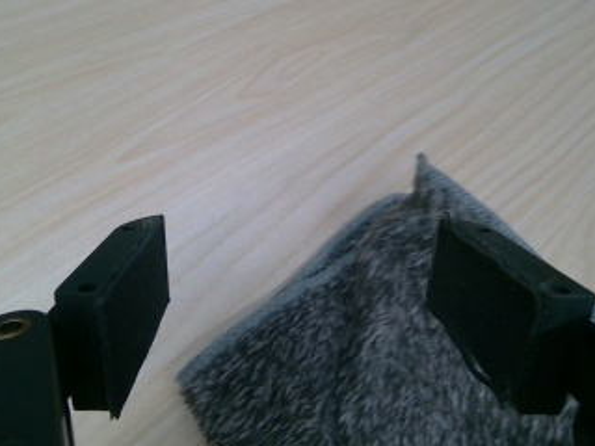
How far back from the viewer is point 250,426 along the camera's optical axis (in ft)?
0.442

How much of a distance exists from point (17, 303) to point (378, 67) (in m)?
0.223

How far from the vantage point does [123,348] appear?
7.2 centimetres

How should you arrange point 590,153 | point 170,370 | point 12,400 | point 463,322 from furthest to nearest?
point 590,153
point 170,370
point 463,322
point 12,400

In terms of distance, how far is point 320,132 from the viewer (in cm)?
21.4

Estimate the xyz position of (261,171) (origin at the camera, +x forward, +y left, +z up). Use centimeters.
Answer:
(19.7, 1.8, 2.5)

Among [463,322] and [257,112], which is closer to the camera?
[463,322]

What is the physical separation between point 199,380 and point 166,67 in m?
0.168

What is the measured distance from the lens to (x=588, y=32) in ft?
0.947

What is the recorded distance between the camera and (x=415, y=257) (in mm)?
179

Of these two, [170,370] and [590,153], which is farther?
[590,153]

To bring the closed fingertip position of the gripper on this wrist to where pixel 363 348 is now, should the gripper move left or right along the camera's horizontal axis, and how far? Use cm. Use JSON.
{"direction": "right", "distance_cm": 2.5}

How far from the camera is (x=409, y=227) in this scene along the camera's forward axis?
184 millimetres

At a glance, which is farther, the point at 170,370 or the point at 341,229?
the point at 341,229

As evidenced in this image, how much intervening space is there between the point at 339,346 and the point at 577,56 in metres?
0.253

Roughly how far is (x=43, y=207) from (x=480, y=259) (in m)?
0.175

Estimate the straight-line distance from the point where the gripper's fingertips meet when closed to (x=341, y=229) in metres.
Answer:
0.079

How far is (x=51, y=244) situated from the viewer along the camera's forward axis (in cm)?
16.4

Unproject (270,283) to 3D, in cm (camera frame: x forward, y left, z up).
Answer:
(17.2, 1.2, -2.6)

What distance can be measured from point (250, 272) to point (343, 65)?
0.140 m

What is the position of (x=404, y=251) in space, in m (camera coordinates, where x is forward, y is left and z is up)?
(0.180, -0.046, -0.012)

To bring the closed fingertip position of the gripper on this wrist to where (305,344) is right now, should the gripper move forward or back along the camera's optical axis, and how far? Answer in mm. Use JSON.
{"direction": "forward", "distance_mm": 46}

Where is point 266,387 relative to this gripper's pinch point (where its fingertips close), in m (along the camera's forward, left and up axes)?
(0.032, 0.012, -0.053)

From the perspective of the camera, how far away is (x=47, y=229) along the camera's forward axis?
167mm

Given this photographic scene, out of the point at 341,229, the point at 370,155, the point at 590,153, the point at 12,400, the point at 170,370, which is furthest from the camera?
the point at 590,153

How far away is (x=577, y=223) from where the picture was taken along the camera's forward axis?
212 mm

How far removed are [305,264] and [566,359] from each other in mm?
115
